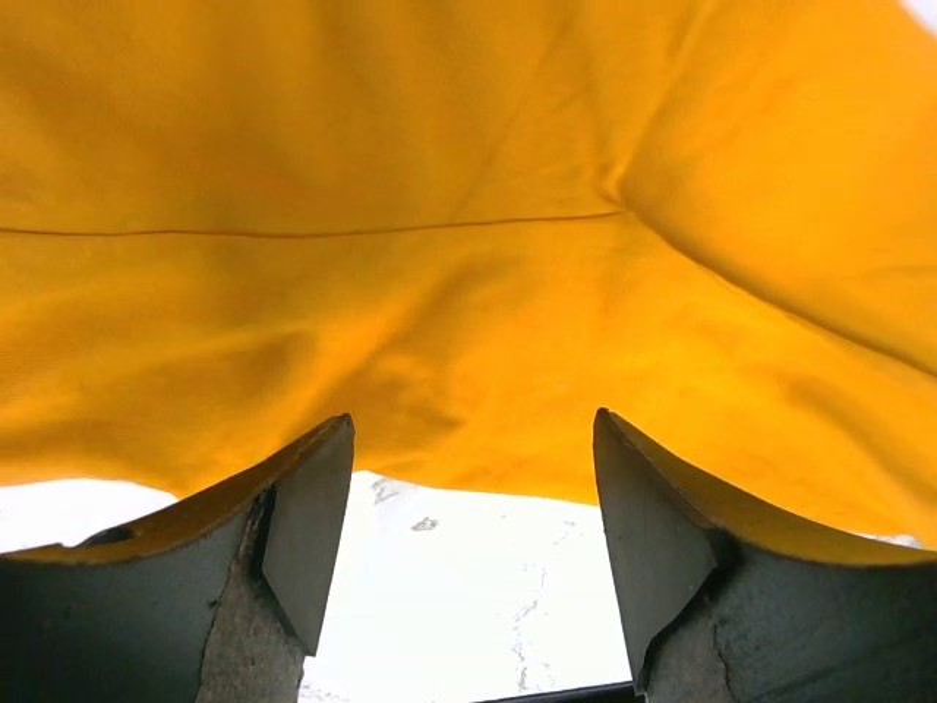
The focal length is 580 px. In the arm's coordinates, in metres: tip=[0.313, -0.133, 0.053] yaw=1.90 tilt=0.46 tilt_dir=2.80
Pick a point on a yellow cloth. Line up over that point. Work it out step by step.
Yellow cloth: pixel (463, 226)
Going straight down, the gripper lands at: (431, 346)
Offset right in the image ≈ 0.011 m
Offset up in the image ≈ 0.038 m
Image right, in the arm's axes = (cos(yaw), sin(yaw)) = (cos(1.90), sin(1.90)) = (-0.323, 0.946)
Image up, in the arm's axes = (-sin(yaw), cos(yaw)) = (-0.946, -0.323)
Move = offset right × image right + offset up × image up = 0.011 × (-0.323, 0.946) + 0.038 × (-0.946, -0.323) = (-0.040, -0.002) m
Target = tip + move = (0.313, -0.133) + (-0.040, -0.002) = (0.273, -0.135) m
Length of the move = √((-0.040)² + (-0.002)²) = 0.040 m
Lined up to begin with (within 0.02 m)? 0.040 ≥ 0.02, so no
